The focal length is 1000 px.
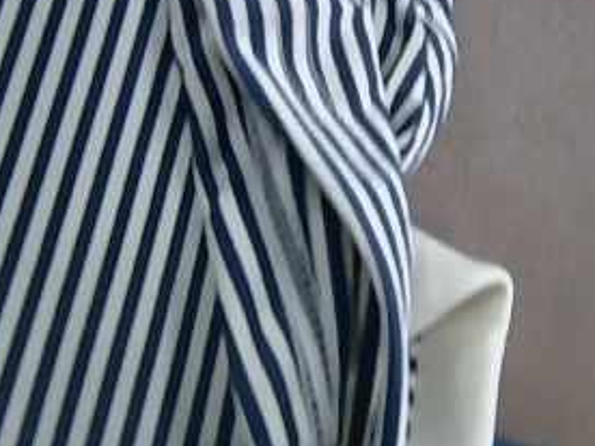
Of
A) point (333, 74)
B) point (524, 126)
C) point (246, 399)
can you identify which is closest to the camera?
point (246, 399)

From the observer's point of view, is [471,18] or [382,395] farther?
[471,18]

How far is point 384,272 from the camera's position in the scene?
0.195 m

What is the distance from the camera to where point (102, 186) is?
0.675 ft

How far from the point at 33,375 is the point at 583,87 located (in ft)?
0.488

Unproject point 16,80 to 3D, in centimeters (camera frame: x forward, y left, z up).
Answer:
(21.0, 5.8, 2.9)

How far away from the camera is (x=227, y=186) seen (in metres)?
0.205

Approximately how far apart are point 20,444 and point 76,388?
14 millimetres

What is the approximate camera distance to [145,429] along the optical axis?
19.2 centimetres

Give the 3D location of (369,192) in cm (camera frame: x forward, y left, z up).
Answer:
(20.3, -1.5, 0.6)

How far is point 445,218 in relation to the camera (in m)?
0.230

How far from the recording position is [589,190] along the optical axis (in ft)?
0.788

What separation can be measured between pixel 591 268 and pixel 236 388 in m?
0.094

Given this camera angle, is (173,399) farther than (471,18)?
No

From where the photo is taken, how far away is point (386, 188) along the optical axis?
0.205m

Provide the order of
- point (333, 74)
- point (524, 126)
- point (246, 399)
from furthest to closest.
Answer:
point (524, 126)
point (333, 74)
point (246, 399)

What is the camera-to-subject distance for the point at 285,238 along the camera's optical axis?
0.202 m

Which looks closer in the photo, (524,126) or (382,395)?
(382,395)

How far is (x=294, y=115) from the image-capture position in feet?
0.670

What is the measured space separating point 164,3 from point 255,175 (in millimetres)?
45

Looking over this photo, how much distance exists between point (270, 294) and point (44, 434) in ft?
0.166

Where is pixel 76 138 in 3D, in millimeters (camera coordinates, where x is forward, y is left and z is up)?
(208, 45, 17)
